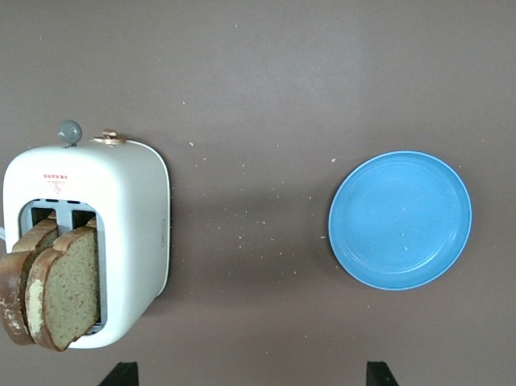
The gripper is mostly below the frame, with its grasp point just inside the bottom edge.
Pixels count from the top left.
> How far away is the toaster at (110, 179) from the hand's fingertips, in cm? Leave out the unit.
29.4
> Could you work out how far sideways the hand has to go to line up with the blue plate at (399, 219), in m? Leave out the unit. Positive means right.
0.183
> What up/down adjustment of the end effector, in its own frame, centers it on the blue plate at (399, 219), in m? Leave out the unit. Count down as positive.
-0.035
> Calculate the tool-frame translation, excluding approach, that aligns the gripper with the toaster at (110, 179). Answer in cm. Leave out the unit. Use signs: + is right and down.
-15.9, -8.7
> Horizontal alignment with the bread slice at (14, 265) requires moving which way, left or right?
left
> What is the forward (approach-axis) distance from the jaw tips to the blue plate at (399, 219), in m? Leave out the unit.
0.389
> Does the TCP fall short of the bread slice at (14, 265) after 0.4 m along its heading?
No.
